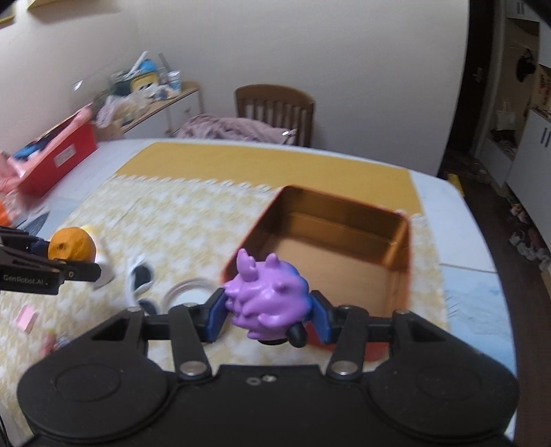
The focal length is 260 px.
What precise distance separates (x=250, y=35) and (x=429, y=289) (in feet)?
3.995

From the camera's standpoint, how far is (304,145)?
1060mm

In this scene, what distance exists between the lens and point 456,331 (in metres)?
0.248

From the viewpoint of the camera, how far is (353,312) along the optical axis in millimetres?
93

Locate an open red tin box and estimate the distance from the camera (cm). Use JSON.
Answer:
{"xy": [344, 247], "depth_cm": 35.8}

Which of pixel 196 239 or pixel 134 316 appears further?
pixel 196 239

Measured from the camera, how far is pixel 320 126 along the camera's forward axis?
3.843 feet

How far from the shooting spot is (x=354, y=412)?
42 millimetres

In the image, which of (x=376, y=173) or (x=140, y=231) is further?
(x=376, y=173)

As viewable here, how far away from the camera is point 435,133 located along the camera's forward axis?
1012 millimetres

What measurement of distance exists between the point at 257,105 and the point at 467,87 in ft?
8.020

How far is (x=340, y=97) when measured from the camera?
41.23 inches

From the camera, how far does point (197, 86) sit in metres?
1.120

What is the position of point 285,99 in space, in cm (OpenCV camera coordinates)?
(6.5, -59.6, 101.8)

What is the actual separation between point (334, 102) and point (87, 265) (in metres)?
1.194

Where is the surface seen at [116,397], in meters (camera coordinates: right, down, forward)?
(-0.033, 0.035, 0.040)

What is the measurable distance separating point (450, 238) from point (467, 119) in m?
2.826

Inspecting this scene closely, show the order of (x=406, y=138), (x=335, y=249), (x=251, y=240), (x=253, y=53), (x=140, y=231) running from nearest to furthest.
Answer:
(x=251, y=240) < (x=335, y=249) < (x=140, y=231) < (x=253, y=53) < (x=406, y=138)
